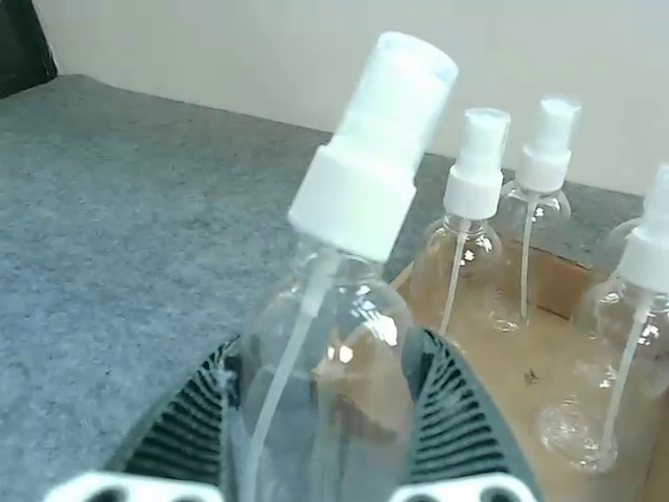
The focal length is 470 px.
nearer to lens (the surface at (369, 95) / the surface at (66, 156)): the surface at (369, 95)
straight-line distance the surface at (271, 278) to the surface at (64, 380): 5.3 inches
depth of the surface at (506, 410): 9.8 inches
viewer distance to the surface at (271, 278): 13.0 inches
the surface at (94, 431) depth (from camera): 9.6 inches
